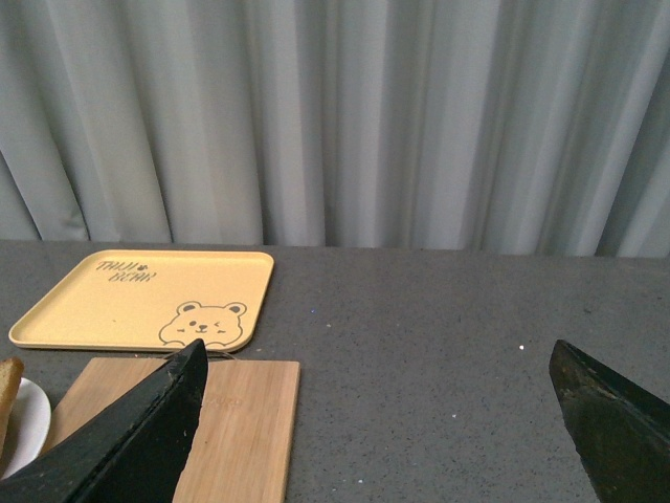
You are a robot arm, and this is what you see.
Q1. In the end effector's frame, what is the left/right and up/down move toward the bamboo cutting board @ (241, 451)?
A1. Shift 9.2cm to the left and 26.3cm down.

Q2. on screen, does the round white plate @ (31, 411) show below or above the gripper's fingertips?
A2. In the image, the round white plate @ (31, 411) is below the gripper's fingertips.

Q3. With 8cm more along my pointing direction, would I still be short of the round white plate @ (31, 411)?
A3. Yes.

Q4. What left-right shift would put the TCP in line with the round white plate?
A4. That's 30.1cm to the left.

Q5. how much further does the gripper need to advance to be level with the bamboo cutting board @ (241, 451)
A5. That'd be 15.5cm.

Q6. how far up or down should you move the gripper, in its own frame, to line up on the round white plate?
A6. Around 25.9cm down, I think.

